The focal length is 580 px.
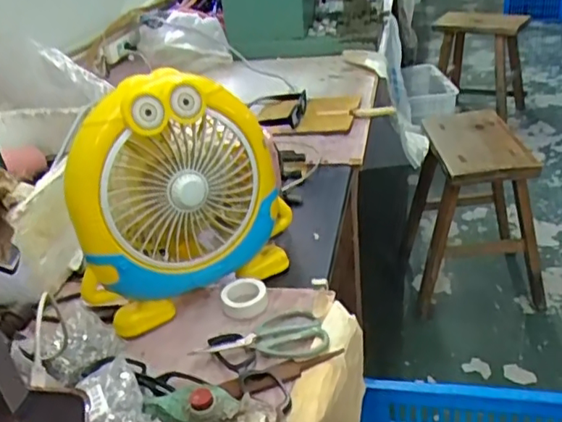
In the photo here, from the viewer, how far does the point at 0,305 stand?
723 millimetres

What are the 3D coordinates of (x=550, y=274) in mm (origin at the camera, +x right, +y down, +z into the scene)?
(870, 205, 1869)

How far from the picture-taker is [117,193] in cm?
65.0

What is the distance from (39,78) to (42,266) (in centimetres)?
37.9

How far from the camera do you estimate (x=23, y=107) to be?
101.1 centimetres

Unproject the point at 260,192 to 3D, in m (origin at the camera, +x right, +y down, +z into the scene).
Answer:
(-0.025, -0.023, 0.705)

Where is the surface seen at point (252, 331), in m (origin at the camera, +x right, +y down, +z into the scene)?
(-0.033, 0.136, 0.658)

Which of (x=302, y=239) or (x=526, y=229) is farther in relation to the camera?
(x=526, y=229)

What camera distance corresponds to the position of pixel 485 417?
99.1cm

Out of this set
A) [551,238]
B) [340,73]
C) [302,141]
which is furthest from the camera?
[551,238]

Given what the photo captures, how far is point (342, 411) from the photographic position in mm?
707

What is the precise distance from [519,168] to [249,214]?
0.990 metres

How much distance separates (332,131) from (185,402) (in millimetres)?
740

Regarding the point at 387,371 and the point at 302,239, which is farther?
the point at 387,371

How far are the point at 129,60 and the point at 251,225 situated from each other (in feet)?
3.814

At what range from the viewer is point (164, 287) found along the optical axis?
27.19 inches

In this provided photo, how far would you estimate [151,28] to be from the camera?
1728mm

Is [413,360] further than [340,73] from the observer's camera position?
Yes

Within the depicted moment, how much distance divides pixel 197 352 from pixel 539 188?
203.5 cm

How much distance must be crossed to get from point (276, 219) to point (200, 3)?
144.6cm

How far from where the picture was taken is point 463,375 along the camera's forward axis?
160.9cm

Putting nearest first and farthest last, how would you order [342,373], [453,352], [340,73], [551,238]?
[342,373] → [340,73] → [453,352] → [551,238]

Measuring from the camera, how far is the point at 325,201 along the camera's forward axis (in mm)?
930
